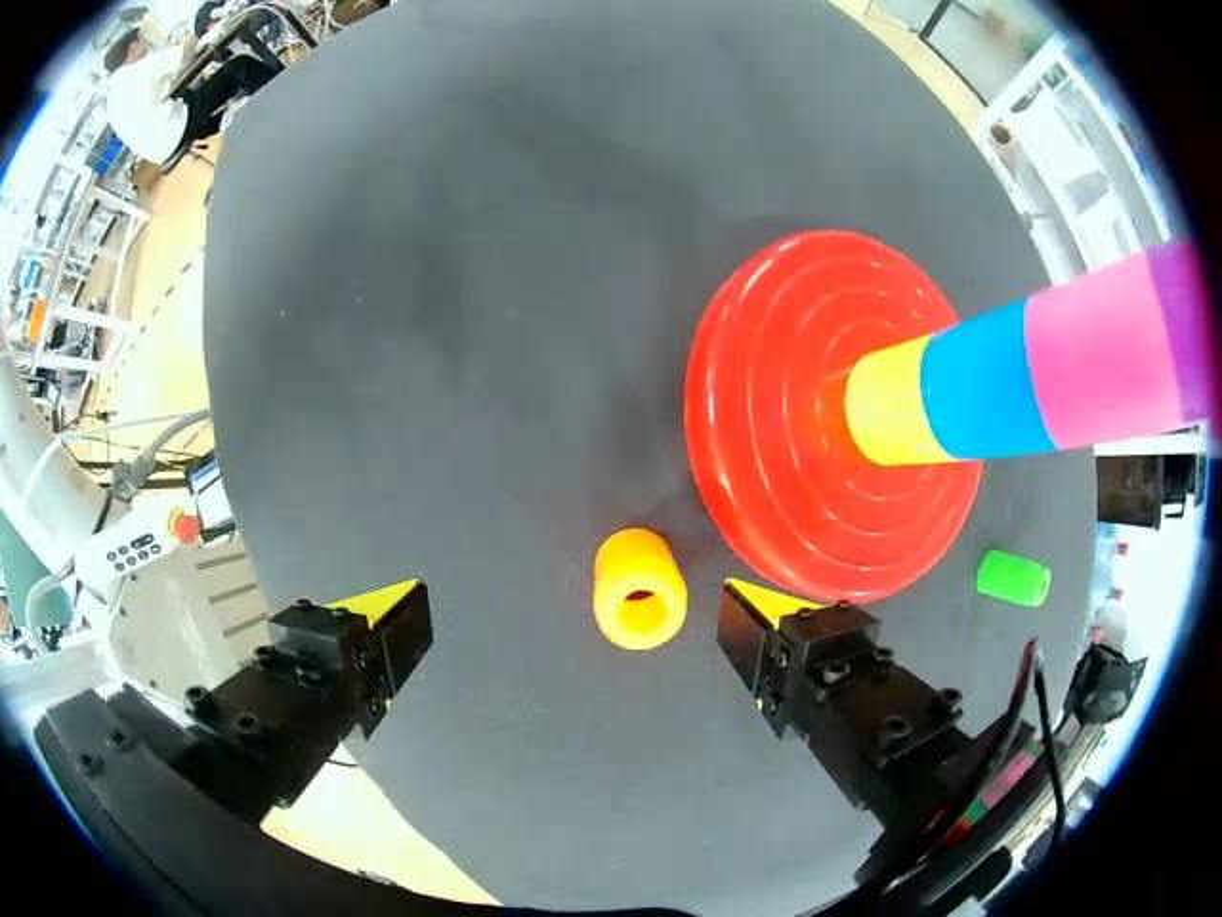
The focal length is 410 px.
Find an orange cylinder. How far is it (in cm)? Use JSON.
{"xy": [638, 587], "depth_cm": 10.9}
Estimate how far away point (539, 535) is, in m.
0.164
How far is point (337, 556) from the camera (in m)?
0.170
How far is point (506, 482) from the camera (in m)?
0.165
